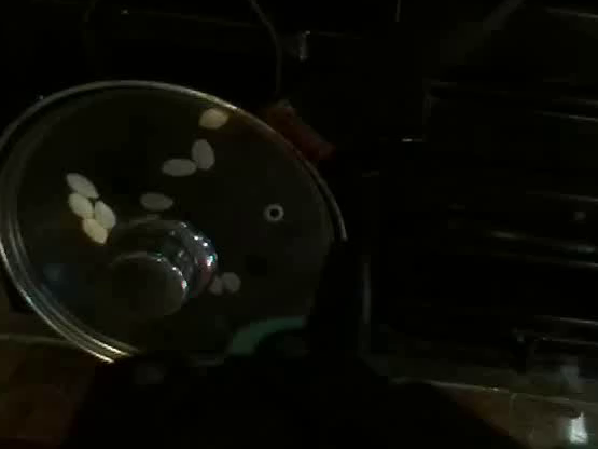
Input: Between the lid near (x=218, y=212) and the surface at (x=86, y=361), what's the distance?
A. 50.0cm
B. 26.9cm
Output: B
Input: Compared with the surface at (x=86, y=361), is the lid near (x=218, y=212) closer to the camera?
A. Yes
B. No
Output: A
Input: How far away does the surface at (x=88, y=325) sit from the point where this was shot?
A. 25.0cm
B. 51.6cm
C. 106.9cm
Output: B
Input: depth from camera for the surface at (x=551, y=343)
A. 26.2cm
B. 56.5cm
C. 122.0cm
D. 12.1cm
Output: B
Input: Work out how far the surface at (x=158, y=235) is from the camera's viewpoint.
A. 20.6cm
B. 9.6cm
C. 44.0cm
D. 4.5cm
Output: C
